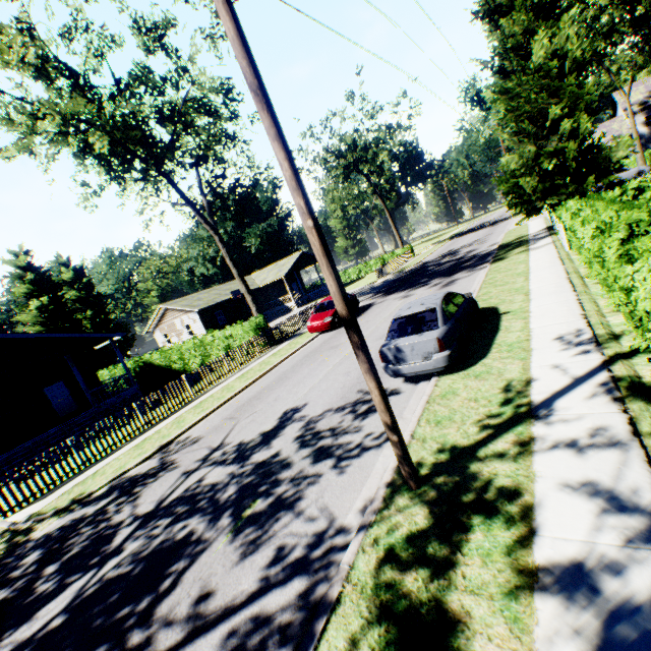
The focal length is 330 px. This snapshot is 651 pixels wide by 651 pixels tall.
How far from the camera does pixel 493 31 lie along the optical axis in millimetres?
20156

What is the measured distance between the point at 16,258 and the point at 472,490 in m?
70.5

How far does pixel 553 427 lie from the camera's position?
4832 millimetres

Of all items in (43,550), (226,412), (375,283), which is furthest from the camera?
(375,283)

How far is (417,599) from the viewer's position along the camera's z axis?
130 inches

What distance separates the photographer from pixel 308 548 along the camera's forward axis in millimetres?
4613

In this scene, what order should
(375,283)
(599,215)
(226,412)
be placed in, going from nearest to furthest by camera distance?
(599,215), (226,412), (375,283)

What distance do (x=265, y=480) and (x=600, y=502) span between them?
213 inches

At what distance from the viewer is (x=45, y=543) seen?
25.5 feet

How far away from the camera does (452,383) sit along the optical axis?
7262 millimetres

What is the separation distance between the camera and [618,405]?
4.75 metres

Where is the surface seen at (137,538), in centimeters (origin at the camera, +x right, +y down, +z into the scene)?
(-373, 423, 646)

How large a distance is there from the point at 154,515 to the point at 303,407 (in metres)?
4.34

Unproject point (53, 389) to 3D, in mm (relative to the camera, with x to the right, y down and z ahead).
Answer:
(-18286, 4272, 21875)

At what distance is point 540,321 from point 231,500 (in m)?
8.61

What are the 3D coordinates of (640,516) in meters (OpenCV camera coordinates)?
(3.14, 1.90, 3.25)

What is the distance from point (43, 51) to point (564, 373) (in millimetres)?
24602

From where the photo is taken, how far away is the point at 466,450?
5.09m

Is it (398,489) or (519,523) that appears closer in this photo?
(519,523)

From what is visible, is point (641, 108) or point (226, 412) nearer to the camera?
point (226, 412)

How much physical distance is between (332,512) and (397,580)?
5.54ft

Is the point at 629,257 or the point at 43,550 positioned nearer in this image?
the point at 629,257

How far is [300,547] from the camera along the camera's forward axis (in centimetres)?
469
